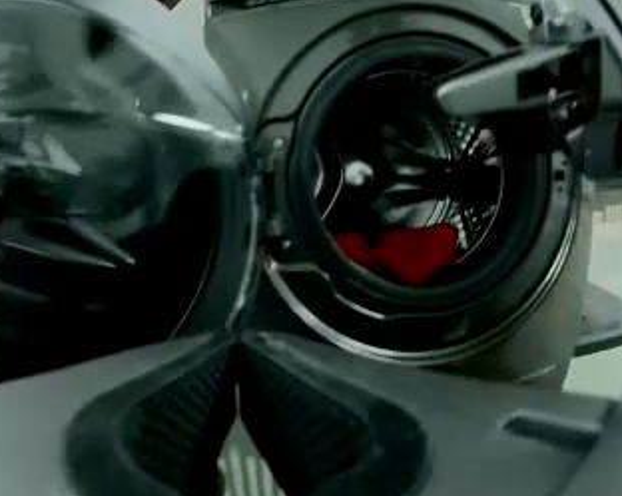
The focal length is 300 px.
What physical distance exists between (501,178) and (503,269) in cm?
16.1

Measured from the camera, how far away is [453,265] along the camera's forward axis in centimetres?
50.5

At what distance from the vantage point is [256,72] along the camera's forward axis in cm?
34.0

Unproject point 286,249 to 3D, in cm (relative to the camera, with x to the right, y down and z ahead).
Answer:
(-3.3, 0.3, 40.7)

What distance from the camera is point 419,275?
499mm

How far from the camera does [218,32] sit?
0.332 metres

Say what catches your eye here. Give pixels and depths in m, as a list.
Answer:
- garment (401, 253): 0.506 m

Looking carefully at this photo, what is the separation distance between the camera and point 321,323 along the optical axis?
42.8 cm

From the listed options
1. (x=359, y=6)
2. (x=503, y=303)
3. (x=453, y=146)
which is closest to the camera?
(x=359, y=6)

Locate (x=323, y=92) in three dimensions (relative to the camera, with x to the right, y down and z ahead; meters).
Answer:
(0.023, -0.200, 0.361)

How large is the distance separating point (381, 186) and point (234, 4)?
0.625 metres

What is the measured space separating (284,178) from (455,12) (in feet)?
1.108

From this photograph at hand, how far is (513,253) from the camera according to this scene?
439 millimetres

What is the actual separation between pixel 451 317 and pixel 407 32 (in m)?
0.401

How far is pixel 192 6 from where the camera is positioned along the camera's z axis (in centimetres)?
139.6

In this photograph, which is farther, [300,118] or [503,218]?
[503,218]

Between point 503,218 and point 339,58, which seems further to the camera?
point 503,218

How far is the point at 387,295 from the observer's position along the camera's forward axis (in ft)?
1.418
